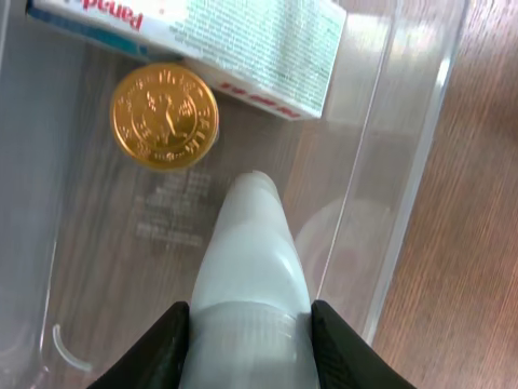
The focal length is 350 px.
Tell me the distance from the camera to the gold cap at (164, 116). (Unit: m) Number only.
0.127

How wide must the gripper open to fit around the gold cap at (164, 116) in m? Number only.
0.038

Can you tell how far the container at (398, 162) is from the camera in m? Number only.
0.203

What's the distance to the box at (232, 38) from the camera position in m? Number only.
0.130

